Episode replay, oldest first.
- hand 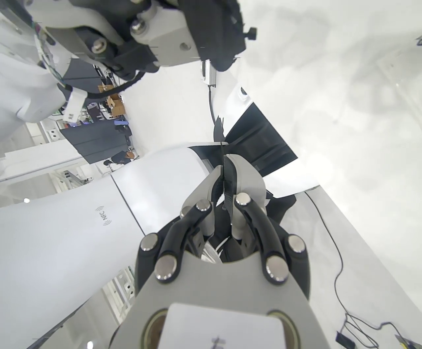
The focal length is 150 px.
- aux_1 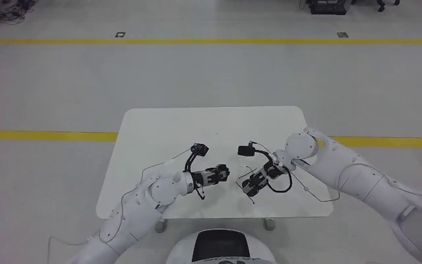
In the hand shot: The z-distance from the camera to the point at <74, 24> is 7.5cm.
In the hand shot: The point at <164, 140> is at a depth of 273.3cm.
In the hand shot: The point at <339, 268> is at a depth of 102.9cm.
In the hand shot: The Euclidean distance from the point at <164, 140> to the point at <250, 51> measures 275.3cm.
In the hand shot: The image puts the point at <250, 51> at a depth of 24.5cm.
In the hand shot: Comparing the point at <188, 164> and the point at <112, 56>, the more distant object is the point at <188, 164>.
